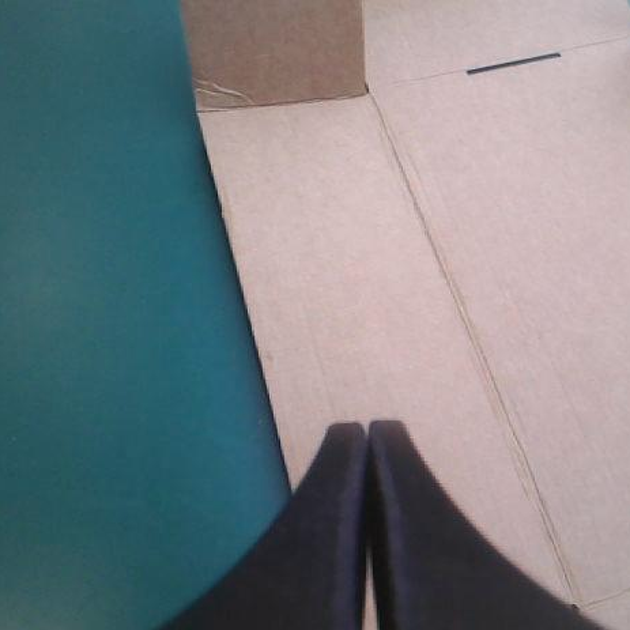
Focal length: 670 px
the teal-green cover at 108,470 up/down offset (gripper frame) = Down 0.086 m.
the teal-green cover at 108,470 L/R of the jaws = Left.
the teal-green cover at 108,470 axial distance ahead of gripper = 0.122 m.
